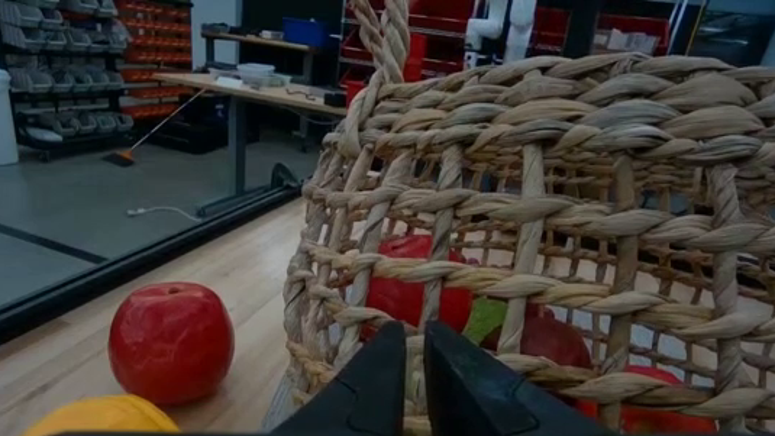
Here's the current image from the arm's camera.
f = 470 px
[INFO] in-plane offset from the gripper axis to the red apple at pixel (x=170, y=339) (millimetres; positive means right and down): [-145, 94]
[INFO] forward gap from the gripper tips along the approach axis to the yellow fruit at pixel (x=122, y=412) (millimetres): 78
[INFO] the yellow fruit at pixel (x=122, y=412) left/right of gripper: left
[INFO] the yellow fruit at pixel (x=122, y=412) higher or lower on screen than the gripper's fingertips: lower
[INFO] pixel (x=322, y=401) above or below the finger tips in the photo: below
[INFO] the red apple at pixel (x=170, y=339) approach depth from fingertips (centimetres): 17.0
